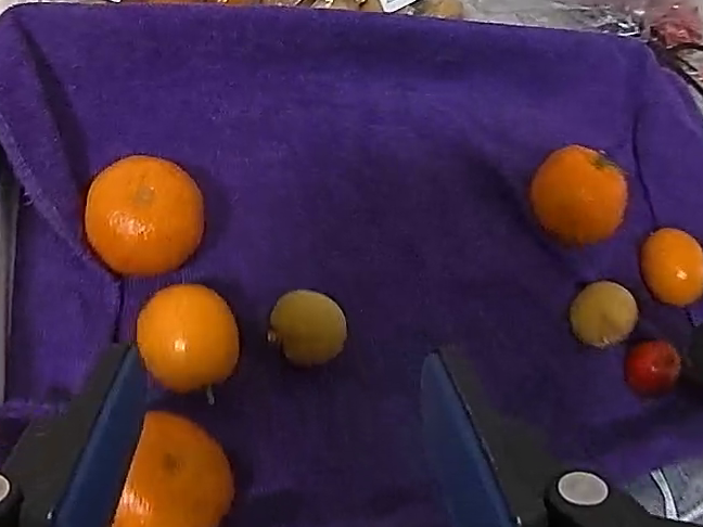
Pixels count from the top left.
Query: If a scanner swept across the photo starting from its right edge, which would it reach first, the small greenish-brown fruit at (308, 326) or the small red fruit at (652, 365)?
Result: The small red fruit.
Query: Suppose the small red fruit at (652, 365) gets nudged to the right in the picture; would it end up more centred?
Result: No.
